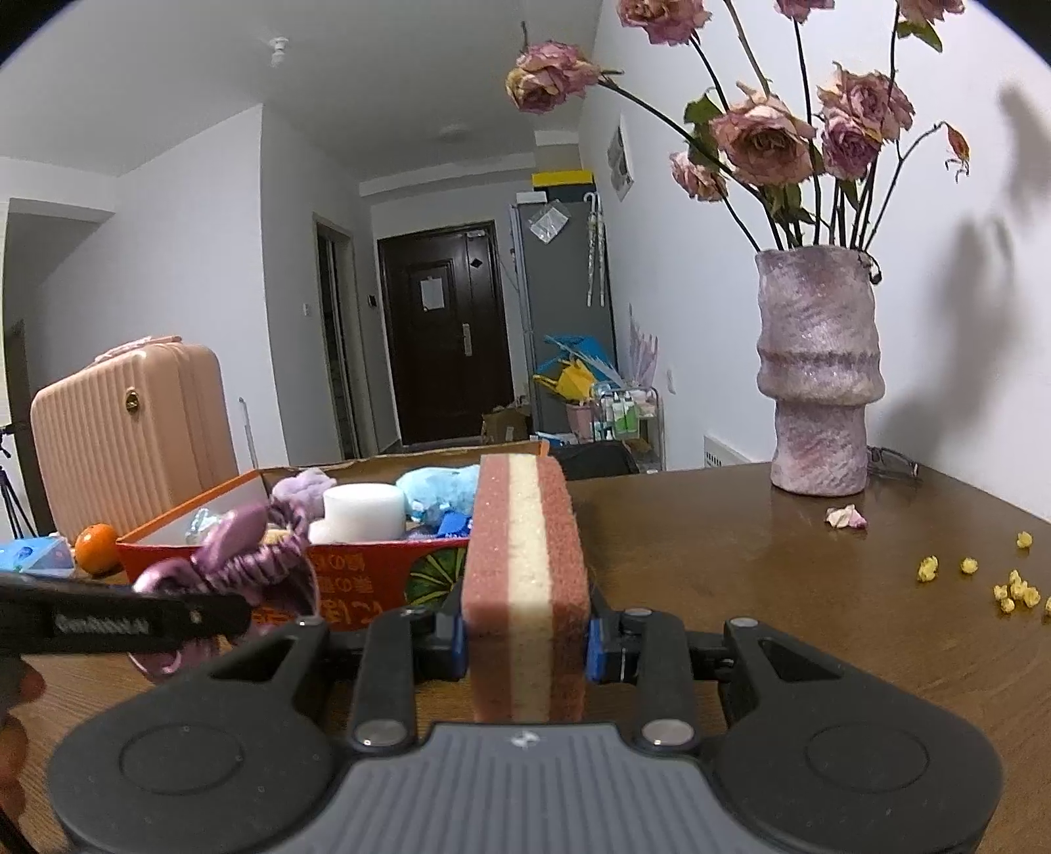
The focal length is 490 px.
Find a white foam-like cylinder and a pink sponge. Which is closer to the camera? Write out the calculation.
White foam-like cylinder: pixel (359, 511), depth ≈ 32.1 cm
Pink sponge: pixel (527, 606), depth ≈ 10.5 cm
Depths: 10.5 < 32.1
Answer: pink sponge
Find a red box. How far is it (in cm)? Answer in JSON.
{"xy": [366, 579], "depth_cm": 25.7}
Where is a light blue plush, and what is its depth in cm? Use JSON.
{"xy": [432, 491], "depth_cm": 32.7}
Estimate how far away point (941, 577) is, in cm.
24.4
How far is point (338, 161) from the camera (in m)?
3.312
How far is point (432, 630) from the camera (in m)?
0.096
